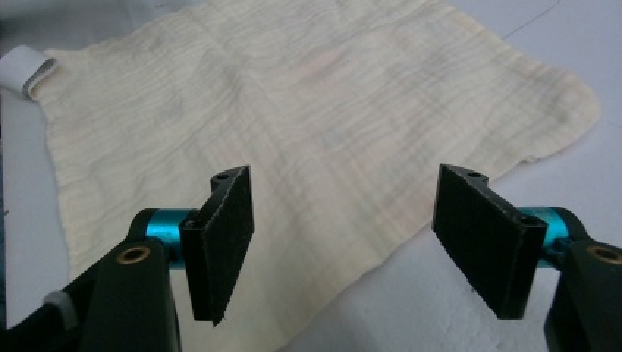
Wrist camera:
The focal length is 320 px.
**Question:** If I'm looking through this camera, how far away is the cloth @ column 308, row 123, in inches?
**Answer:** Roughly 7.5 in.

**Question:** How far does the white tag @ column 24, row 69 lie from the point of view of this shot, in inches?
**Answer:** Around 9.1 in.

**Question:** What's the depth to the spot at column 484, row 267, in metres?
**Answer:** Looks like 0.077 m.

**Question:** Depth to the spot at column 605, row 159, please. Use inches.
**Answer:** I'd estimate 6.1 in.

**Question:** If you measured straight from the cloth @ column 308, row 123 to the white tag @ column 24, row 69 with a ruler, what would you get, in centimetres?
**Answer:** I get 21.8 cm.

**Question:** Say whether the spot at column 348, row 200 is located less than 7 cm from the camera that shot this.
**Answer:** no

